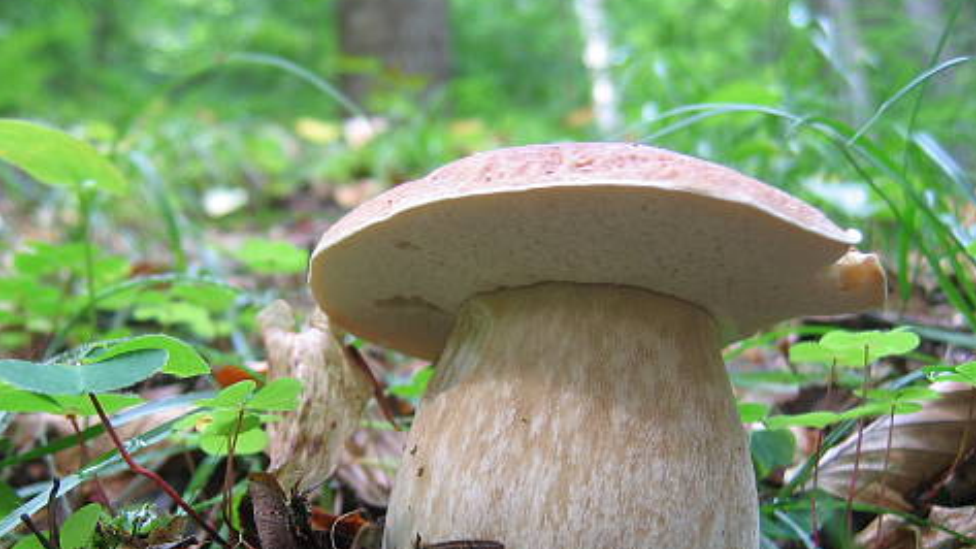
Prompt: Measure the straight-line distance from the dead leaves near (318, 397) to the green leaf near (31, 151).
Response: 0.107 m

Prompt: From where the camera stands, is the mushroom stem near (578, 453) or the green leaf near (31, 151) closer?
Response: the mushroom stem

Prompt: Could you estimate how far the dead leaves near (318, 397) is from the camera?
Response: 0.259 m

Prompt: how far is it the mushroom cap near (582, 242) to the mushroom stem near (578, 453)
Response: 0.043 m

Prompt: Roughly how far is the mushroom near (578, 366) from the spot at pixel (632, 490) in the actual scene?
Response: 0.028 m

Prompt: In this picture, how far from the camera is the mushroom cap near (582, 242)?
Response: 0.220 m

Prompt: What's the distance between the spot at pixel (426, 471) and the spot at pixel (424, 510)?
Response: 0.009 m

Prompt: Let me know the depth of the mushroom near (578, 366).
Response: 0.232 m

